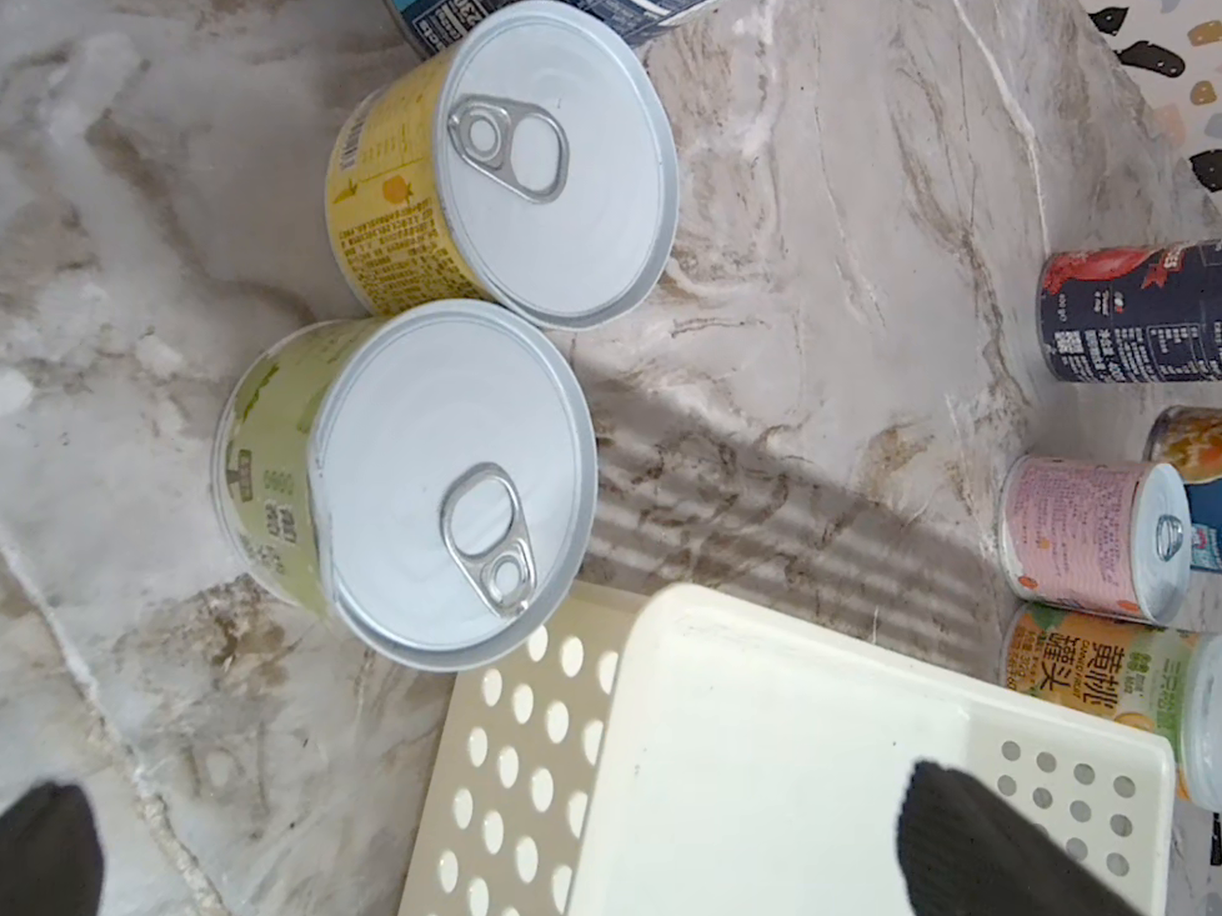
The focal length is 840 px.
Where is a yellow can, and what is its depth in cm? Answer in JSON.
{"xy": [502, 180], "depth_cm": 19.2}
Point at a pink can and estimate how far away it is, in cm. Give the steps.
Position in the image: (1093, 524)
Edges: (1001, 534), (1189, 545)
Span in the image = √((1189 - 1001)² + (545 - 534)²) = 188 px
Actual span ≈ 9.4 cm
Depth = focal length × actual span / span in the image = 840 × 9.4 / 188 = 42.0 cm
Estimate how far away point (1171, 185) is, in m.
0.62
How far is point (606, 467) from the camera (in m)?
0.29
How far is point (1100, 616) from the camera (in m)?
0.43
